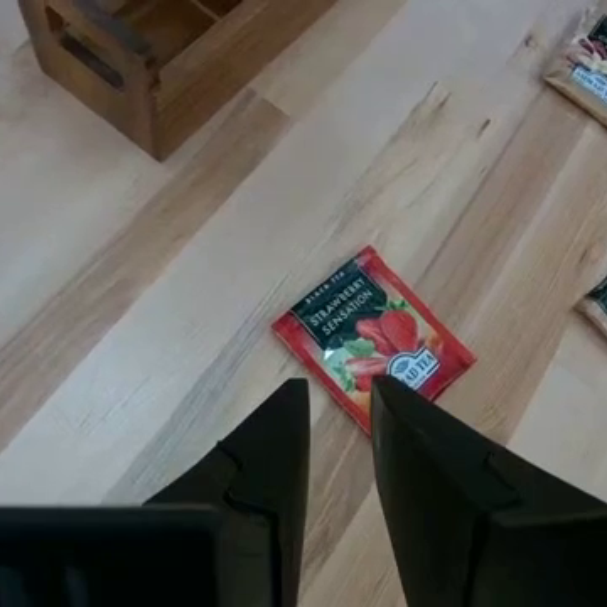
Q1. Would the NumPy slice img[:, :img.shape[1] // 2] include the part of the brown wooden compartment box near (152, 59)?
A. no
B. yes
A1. B

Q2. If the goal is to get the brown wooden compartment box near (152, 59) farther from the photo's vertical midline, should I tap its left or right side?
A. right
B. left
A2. A

